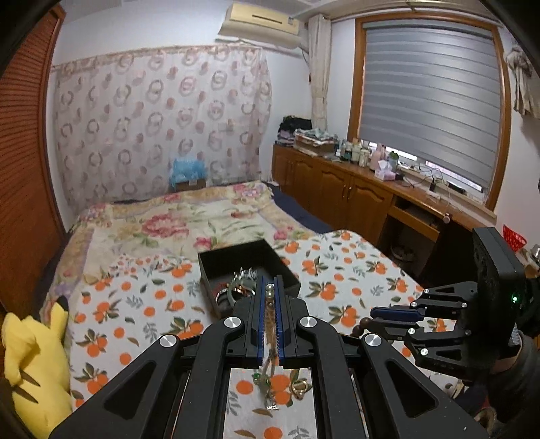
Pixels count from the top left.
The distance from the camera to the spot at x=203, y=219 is 1.1 m.
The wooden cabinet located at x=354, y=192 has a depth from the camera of 1.5 m.
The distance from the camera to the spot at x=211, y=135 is 1.9 m.
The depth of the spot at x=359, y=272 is 0.4 m.
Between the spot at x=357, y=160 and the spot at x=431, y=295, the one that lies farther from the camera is the spot at x=357, y=160.
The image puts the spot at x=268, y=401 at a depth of 0.2 m.
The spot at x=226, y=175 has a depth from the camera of 2.2 m.
